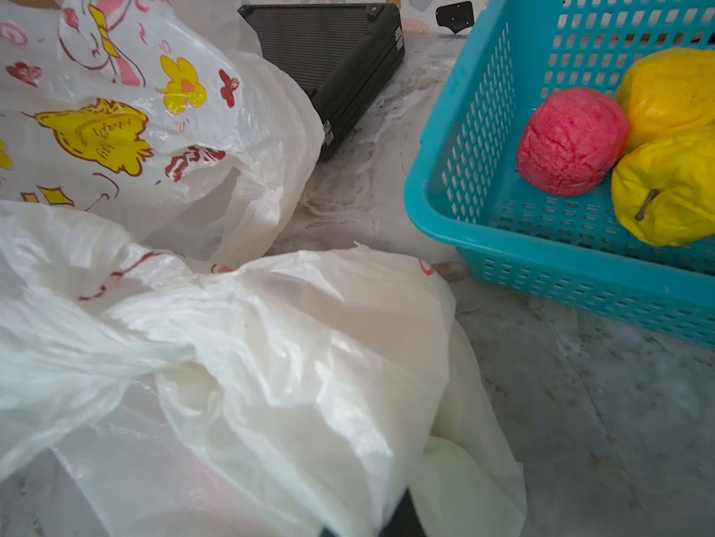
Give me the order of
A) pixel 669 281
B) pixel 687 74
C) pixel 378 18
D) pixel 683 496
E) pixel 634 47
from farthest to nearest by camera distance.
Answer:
1. pixel 378 18
2. pixel 634 47
3. pixel 687 74
4. pixel 683 496
5. pixel 669 281

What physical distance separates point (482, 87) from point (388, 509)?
0.815 ft

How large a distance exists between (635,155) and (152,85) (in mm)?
330

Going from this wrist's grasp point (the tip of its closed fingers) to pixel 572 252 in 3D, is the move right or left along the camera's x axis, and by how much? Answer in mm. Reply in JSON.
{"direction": "right", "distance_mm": 92}

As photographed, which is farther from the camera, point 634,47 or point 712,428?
point 634,47

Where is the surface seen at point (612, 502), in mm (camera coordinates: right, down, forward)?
(144, 122, 161)

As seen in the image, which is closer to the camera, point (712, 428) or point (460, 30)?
point (712, 428)

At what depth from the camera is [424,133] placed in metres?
0.187

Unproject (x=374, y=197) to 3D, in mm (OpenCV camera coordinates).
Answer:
(19, -69, 314)

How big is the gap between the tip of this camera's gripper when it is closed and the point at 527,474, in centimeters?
14.5

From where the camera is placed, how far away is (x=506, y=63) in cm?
25.0

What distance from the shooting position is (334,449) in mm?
83

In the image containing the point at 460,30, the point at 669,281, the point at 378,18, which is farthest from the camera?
the point at 460,30

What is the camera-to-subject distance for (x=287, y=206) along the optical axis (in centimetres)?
23.3

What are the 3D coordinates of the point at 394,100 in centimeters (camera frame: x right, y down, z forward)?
(4.8, -19.8, 37.9)

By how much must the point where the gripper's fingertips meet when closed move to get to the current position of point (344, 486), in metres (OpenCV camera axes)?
(-0.009, -0.003, -0.024)

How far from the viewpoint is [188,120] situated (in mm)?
218

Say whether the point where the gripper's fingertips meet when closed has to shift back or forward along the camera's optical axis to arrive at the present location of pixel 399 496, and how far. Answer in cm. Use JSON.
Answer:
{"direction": "back", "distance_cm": 3.0}

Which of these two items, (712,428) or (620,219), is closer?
(712,428)

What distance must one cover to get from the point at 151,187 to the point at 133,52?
0.273ft

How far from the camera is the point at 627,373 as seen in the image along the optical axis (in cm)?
18.4

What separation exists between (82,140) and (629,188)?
0.387 meters

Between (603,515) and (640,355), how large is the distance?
3.66 inches

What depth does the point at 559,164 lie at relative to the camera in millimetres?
212

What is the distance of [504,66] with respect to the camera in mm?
246

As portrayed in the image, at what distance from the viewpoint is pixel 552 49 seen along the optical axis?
0.859 ft

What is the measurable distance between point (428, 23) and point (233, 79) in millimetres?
385
